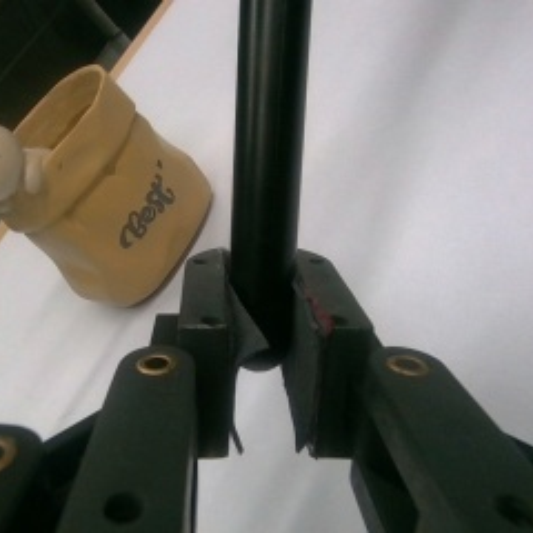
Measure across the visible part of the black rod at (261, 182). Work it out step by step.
Physical size ≈ 1.3 cm
Opposite edges: (233, 181), (299, 185)
Apparent size = √((299 - 233)² + (185 - 181)²) = 66 px
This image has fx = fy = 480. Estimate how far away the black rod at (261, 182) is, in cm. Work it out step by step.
Distance = focal length × physical size / apparent size = 480 × 1.3 / 66 = 9.5 cm
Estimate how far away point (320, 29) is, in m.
0.26
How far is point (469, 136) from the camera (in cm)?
16.4
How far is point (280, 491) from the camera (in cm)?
13.8
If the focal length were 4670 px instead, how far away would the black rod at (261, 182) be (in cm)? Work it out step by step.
Distance = focal length × physical size / apparent size = 4670 × 1.3 / 66 = 92.0 cm
